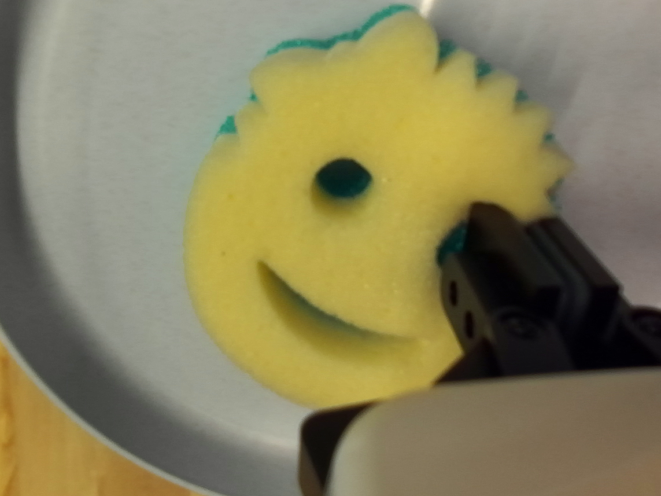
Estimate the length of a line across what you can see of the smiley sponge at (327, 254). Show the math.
Physical span ~ 9.8 cm
Edge pixels: (250, 374), (461, 50)
Span in the image = sqrt((461 - 250)**2 + (374 - 50)**2) = 387 px
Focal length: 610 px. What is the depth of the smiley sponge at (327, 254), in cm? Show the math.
Distance from the camera = focal length * physical span / span in the image = 610 * 9.8 / 387 = 15.4 cm
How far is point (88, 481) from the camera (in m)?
0.252
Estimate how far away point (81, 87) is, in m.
0.173
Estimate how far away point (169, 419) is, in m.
0.224
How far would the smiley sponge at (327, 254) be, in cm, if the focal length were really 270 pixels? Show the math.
Distance from the camera = focal length * physical span / span in the image = 270 * 9.8 / 387 = 6.8 cm
